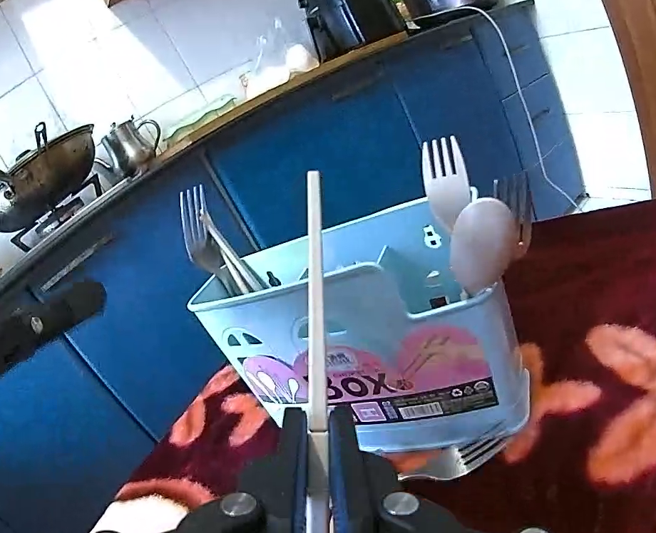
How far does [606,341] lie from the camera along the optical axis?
264 mm

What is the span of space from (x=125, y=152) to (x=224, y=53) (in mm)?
469

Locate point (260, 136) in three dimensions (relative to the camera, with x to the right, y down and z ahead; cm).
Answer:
(-12.5, -24.7, 79.6)

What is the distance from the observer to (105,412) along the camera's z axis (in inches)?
27.17

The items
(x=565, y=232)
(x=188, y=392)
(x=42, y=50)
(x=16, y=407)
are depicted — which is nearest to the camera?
(x=565, y=232)

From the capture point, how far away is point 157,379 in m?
0.740

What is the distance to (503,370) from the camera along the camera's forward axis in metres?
0.229

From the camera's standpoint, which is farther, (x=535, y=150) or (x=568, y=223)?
(x=535, y=150)

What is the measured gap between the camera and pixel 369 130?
0.926 m

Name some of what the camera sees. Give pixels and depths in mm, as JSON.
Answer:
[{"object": "metal fork", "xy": [463, 457], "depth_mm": 243}, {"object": "white spoon", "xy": [484, 243], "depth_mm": 173}, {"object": "long white stick", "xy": [314, 314], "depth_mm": 153}, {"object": "kettle", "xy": [131, 143], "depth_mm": 1022}, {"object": "white fork", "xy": [445, 179], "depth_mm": 239}, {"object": "wok", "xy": [42, 179], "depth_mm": 708}]

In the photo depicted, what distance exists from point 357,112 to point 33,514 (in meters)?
1.072

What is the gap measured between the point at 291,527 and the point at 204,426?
1.195ft

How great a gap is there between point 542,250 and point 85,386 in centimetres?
73.2

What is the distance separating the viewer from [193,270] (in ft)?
2.492

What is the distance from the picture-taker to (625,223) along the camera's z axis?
0.362m

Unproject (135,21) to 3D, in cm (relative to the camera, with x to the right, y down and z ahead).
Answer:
(-56.2, -74.9, 107.0)

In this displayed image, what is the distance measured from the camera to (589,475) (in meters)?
0.186

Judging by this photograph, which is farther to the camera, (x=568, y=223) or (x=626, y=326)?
(x=568, y=223)
